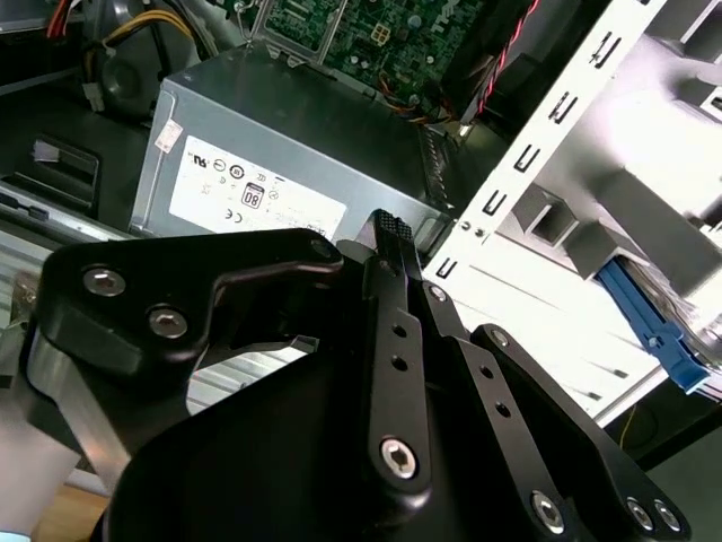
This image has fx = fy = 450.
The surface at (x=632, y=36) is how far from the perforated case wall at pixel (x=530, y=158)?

5.1 cm

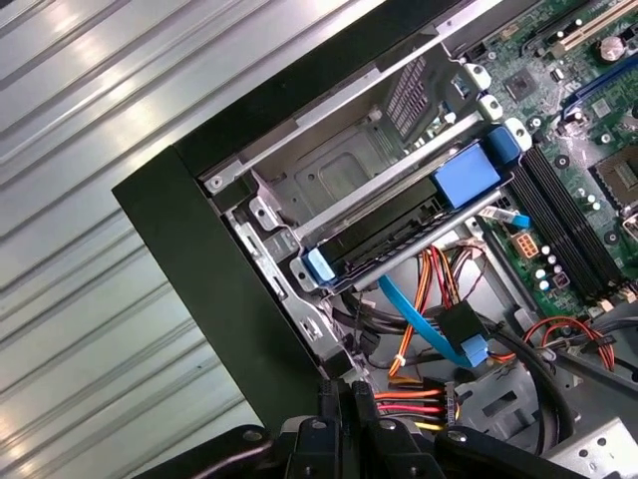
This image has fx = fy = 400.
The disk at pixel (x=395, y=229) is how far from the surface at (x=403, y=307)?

6.1 cm

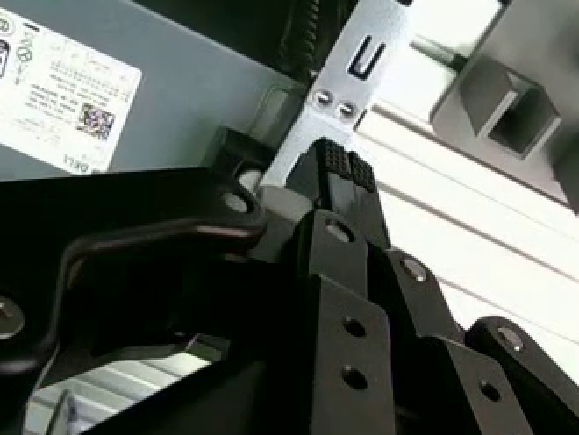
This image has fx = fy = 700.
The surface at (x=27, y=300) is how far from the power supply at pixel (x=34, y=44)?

14.6 cm

